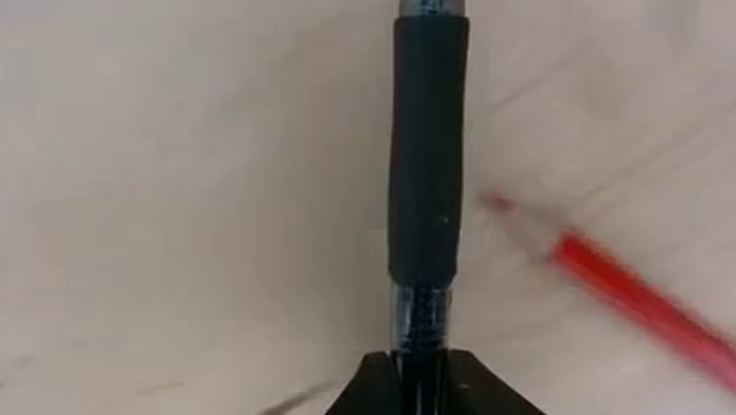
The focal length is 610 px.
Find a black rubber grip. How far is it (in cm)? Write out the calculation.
Position in the image: (428, 36)
Opposite edges: (423, 285), (431, 18)
Apparent size = √((431 − 423)² + (285 − 18)²) = 267 px
Real size ≈ 3.6 cm
Depth = focal length × real size / apparent size = 610 × 3.6 / 267 = 8.2 cm
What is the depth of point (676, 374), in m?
0.124
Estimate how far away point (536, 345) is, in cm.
12.2
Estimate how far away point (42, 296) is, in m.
0.117
